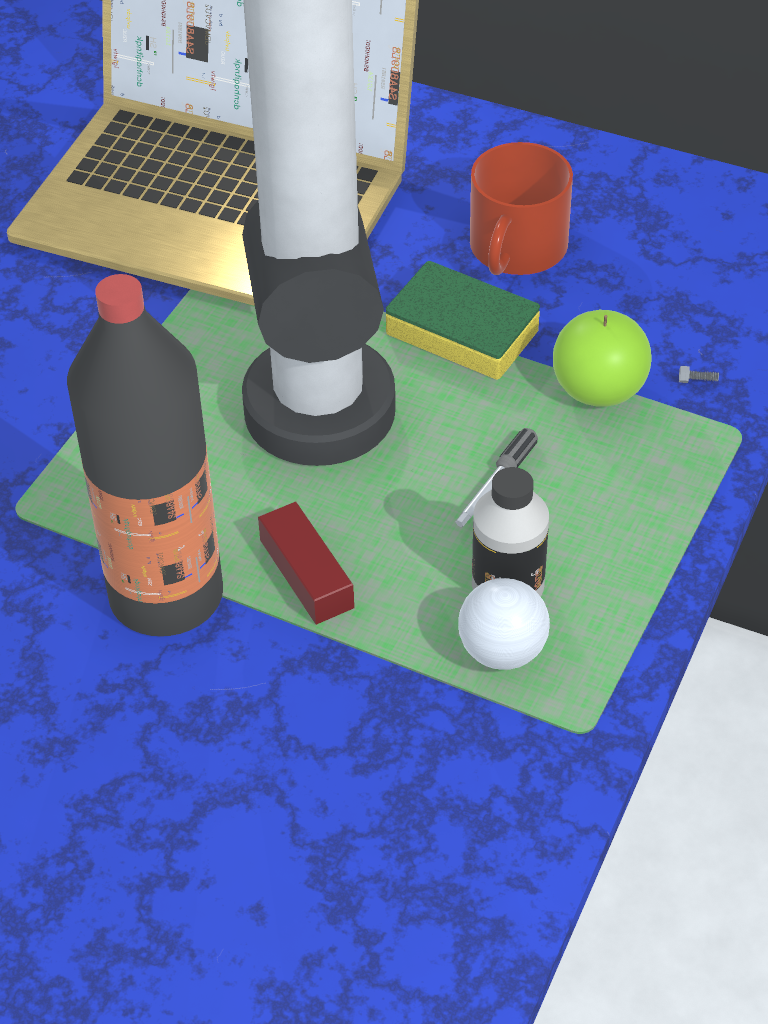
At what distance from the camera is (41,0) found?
6.736ft

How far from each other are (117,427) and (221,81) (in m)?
0.623

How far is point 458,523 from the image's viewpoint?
61.68 inches

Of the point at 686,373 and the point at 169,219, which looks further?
the point at 169,219

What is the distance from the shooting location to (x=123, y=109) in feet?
6.265

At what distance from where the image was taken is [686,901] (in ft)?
7.314

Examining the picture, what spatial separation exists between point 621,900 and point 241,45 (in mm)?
1023

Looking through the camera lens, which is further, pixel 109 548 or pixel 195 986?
pixel 109 548

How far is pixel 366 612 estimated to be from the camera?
1.521 meters

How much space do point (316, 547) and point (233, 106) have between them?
0.538m

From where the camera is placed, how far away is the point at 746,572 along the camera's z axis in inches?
94.58

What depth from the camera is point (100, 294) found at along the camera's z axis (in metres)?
1.301

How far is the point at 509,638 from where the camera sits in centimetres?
143.7

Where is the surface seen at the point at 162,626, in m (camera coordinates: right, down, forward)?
(-0.165, 0.085, 1.500)

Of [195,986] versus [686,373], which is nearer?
[195,986]

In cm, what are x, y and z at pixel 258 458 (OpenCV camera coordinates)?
(-10.2, -4.3, 162.7)

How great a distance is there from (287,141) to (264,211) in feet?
0.270
